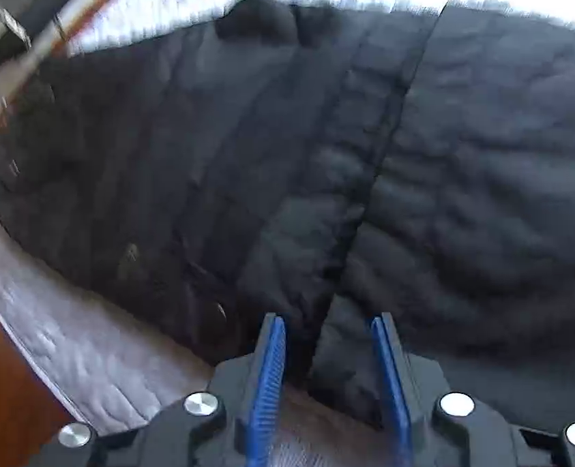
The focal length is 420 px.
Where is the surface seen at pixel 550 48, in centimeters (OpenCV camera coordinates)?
(10.5, -7.6, 13.3)

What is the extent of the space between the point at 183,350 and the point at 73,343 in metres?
0.129

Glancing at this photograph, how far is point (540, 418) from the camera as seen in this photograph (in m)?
0.102

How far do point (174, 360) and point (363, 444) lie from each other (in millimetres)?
136

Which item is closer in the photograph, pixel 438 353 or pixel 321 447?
pixel 438 353

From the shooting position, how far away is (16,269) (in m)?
0.413

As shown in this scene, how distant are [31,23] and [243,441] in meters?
1.713

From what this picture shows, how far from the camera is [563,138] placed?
0.395ft

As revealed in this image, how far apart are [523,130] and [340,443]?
0.153m

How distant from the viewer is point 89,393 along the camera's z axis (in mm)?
286

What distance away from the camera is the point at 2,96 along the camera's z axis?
1.400 m

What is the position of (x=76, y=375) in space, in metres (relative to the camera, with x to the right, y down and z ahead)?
(-0.175, 0.115, 0.300)

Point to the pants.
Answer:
(528, 221)

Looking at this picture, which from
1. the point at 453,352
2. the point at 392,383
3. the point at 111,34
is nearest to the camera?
the point at 392,383

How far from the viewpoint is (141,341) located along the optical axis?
27.2 cm

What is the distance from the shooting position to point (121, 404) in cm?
26.2

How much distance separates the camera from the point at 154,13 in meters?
0.462

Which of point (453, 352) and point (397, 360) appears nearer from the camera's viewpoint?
point (397, 360)
